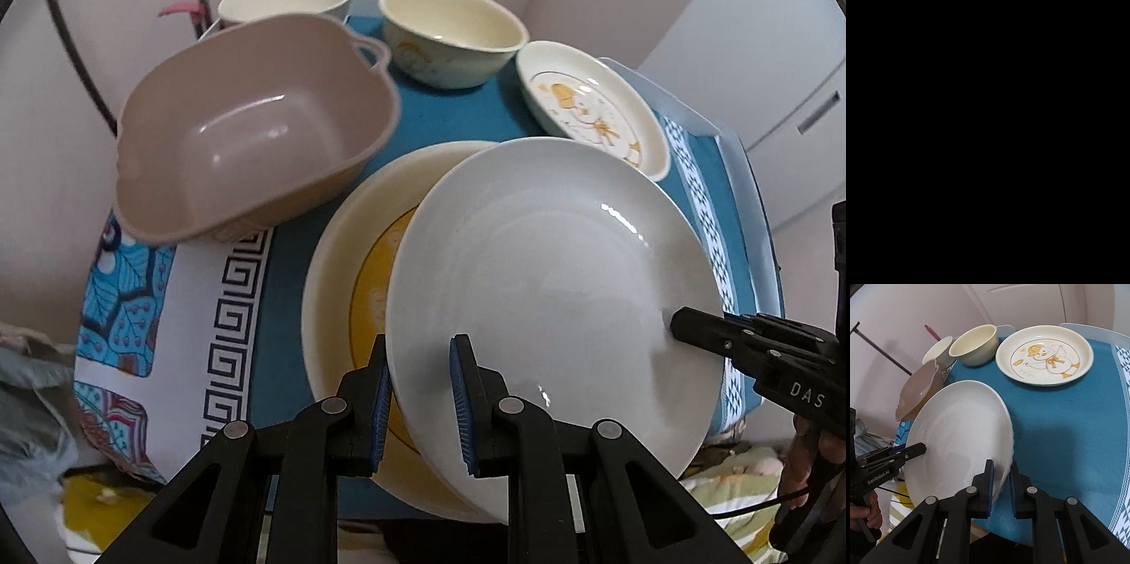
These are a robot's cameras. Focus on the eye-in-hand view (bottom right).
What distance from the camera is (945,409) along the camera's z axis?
18.7 cm

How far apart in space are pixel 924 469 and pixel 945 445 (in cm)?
5.3

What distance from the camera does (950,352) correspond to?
0.711 feet

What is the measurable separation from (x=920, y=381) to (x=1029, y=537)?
0.362m

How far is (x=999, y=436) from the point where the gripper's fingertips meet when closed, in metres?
0.029

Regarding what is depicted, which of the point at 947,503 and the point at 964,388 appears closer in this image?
the point at 947,503

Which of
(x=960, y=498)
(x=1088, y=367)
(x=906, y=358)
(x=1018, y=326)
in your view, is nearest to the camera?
(x=960, y=498)

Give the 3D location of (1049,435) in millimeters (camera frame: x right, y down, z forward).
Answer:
(67, 13, 139)

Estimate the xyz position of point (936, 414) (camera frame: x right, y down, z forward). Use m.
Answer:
(-0.083, -0.014, 0.193)

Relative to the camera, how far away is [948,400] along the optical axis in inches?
7.12

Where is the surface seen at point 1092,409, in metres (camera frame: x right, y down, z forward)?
(0.124, -0.019, 0.125)

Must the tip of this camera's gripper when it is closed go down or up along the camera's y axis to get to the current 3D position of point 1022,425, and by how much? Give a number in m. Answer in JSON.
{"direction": "up", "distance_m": 0.039}

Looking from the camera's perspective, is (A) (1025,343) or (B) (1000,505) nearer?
(B) (1000,505)

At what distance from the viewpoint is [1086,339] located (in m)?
0.160

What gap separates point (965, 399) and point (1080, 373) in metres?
0.150

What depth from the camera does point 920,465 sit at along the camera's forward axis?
175mm

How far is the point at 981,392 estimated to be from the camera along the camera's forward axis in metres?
0.145

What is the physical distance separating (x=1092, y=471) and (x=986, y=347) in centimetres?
23.1

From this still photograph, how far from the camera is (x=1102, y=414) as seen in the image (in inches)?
4.60

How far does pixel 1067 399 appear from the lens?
0.477 ft

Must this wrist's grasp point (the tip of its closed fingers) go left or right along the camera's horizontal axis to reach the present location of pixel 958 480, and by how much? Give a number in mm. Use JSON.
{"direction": "left", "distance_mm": 48}

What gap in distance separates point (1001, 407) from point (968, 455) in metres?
0.070

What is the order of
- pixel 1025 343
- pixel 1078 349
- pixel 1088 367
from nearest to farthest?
1. pixel 1088 367
2. pixel 1078 349
3. pixel 1025 343

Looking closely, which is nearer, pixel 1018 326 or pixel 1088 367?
pixel 1088 367

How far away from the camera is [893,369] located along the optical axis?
20.30 inches

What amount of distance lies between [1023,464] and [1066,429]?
0.207 feet

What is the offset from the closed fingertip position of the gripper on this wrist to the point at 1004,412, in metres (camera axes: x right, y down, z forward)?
(0.003, -0.052, -0.008)
